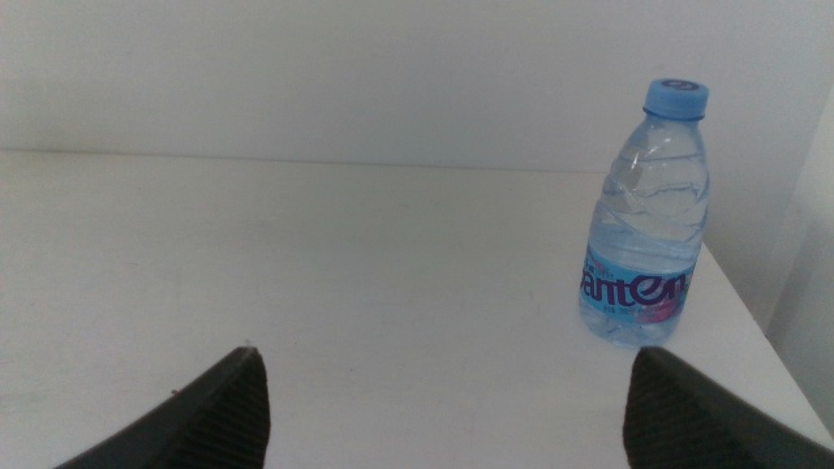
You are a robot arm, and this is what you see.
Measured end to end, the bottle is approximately 16.5 cm.
